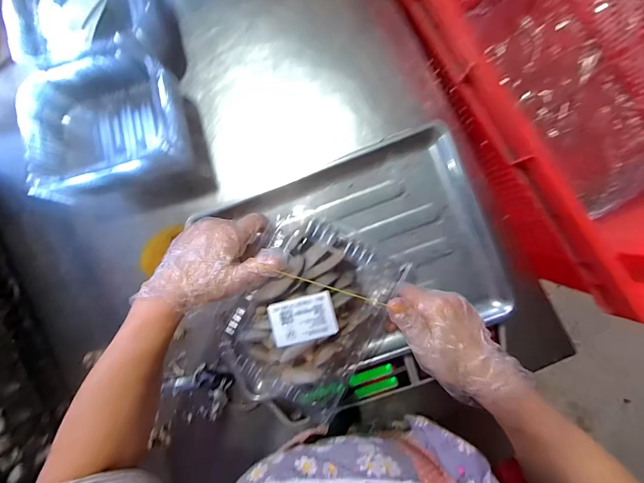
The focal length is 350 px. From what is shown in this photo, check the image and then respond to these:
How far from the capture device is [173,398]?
53.9cm

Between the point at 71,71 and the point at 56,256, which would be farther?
the point at 56,256

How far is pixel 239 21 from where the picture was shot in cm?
51.7

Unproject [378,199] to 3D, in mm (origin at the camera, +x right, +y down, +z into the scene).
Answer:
(66, -50, 414)

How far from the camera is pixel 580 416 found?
4.343 ft

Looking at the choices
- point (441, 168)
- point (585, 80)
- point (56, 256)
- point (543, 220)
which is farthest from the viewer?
point (585, 80)

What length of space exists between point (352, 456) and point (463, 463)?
0.082m

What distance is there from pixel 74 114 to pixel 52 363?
1.290 feet

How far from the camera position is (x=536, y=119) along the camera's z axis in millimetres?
716

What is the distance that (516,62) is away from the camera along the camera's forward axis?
0.710 meters

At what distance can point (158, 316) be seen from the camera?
1.028 ft

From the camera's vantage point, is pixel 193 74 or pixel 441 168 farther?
pixel 193 74

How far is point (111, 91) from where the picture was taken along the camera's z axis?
17.94 inches

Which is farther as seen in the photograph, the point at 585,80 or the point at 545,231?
the point at 585,80

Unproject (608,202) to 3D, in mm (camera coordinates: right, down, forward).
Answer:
(548, -76, 693)

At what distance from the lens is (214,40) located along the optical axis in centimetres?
51.7

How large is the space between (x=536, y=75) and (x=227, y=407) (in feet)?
2.755

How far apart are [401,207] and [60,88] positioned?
47.0cm

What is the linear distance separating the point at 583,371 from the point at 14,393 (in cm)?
164.1

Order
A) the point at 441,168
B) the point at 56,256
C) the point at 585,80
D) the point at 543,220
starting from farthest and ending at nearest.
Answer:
the point at 585,80 > the point at 56,256 > the point at 543,220 > the point at 441,168

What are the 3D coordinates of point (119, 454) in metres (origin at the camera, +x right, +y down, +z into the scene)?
(-0.186, 0.194, 0.310)

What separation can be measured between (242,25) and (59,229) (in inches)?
18.34

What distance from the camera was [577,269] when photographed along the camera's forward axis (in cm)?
47.9
